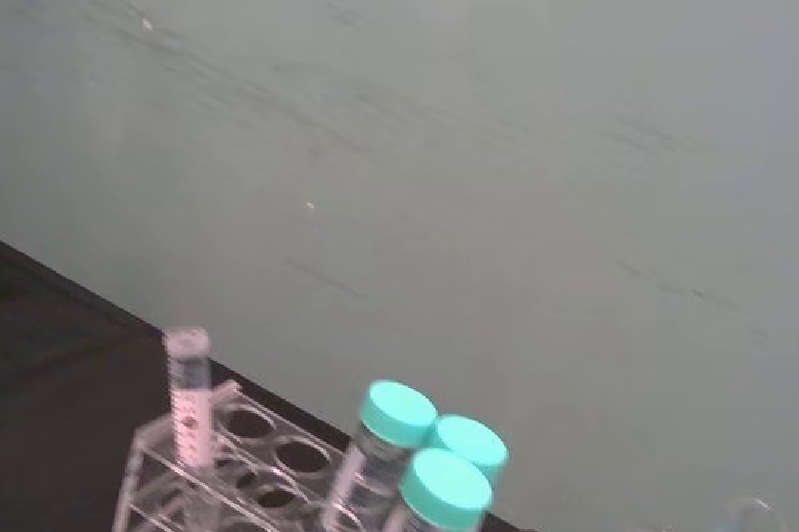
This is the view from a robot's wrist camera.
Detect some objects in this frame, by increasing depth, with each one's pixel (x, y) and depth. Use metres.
small clear plastic tube: [186, 348], 0.247 m
small clear plastic tube: [468, 438], 0.259 m

